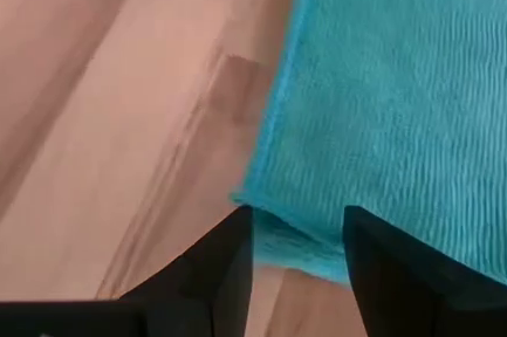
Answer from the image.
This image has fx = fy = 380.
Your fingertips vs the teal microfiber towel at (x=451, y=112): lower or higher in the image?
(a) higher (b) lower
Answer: (b) lower
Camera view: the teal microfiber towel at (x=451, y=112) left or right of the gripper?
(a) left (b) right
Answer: (b) right
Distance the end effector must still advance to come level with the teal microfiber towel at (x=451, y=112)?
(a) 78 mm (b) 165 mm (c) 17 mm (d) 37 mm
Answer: (d) 37 mm
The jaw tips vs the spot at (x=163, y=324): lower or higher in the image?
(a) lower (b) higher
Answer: (b) higher
